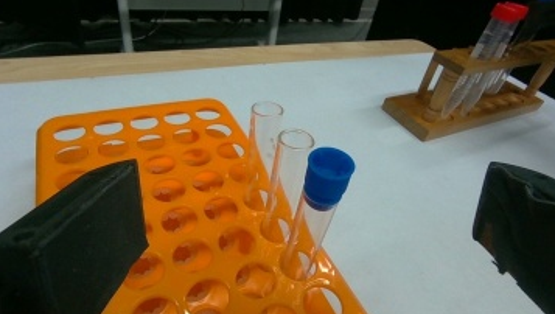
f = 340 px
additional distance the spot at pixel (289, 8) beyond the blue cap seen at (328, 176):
2204 millimeters
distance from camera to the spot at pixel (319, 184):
116 millimeters
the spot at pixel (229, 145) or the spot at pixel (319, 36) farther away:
the spot at pixel (319, 36)
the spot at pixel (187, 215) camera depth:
177 millimeters
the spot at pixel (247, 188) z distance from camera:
190 millimeters
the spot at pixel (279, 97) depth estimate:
379 millimeters
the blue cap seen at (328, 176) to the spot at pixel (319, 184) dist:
5 millimeters
